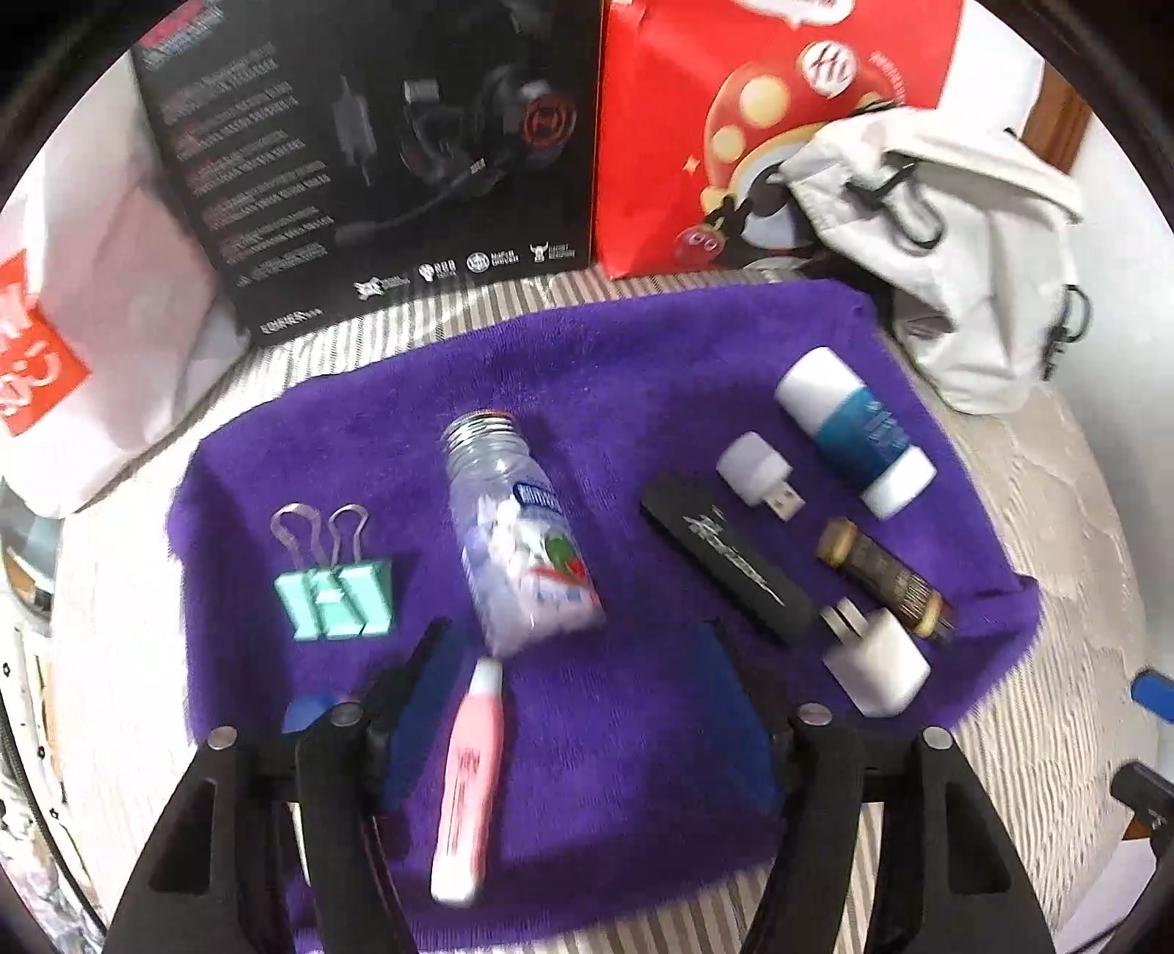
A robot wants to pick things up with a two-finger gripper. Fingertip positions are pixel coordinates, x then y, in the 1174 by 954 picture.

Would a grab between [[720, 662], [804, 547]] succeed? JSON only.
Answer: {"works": true}

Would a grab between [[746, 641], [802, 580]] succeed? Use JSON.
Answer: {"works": true}

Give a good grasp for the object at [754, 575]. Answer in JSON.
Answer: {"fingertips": [[691, 593], [763, 541]]}

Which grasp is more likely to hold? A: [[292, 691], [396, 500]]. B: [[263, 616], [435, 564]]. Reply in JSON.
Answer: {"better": "B", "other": "slips"}

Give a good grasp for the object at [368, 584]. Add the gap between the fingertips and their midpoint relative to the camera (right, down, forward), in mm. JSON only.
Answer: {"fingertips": [[282, 616], [412, 580]], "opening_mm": 58, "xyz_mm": [-87, 34, 146]}

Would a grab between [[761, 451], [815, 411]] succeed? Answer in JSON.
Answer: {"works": false, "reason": "misses"}

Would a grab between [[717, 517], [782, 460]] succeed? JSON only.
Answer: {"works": true}

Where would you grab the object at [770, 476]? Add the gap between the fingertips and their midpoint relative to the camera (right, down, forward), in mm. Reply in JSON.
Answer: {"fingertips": [[684, 429], [824, 555]], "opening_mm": 77, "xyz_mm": [69, -7, 169]}

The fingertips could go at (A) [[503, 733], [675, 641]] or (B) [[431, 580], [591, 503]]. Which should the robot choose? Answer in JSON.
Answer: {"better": "B", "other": "misses"}

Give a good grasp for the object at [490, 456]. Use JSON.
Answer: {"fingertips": [[434, 558], [588, 510]]}

